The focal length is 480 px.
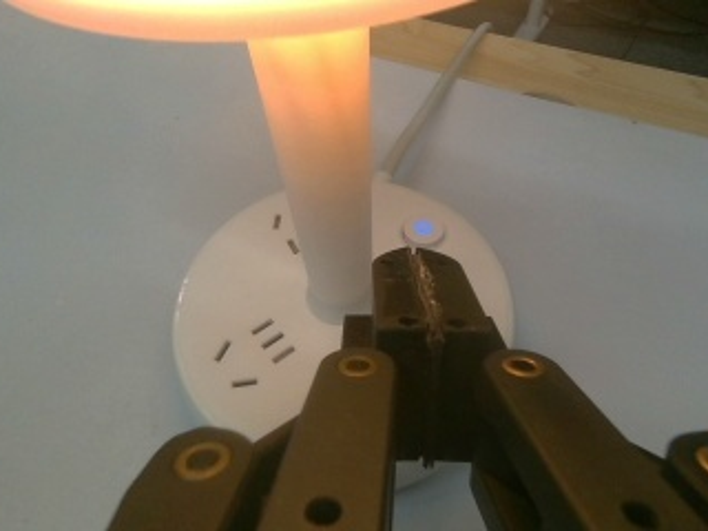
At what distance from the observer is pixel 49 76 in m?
0.306

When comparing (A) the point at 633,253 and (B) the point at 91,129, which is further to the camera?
(B) the point at 91,129

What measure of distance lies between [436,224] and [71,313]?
15.2cm

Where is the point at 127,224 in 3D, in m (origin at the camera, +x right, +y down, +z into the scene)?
(-0.106, -0.019, 0.228)

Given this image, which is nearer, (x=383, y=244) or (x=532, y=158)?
(x=383, y=244)

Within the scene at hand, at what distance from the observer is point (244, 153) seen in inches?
10.07

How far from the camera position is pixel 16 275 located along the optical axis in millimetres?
212

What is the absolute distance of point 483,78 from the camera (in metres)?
0.327

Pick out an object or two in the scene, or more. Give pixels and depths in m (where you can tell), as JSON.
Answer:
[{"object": "white cord", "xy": [439, 91]}, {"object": "bench", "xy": [613, 82], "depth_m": 0.321}, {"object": "glowing lamp stem", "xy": [324, 144], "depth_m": 0.102}]

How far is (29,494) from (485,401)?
162mm

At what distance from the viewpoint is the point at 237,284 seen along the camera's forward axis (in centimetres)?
16.9

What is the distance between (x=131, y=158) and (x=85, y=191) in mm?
29

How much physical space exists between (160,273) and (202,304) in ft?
0.187

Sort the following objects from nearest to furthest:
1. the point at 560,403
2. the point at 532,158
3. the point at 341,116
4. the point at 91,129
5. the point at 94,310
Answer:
the point at 560,403, the point at 341,116, the point at 94,310, the point at 532,158, the point at 91,129

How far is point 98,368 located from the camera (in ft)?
0.604

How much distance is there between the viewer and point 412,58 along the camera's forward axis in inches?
13.52

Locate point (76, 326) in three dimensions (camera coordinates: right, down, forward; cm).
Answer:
(-11.2, 2.5, 19.5)

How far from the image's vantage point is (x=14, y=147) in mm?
264
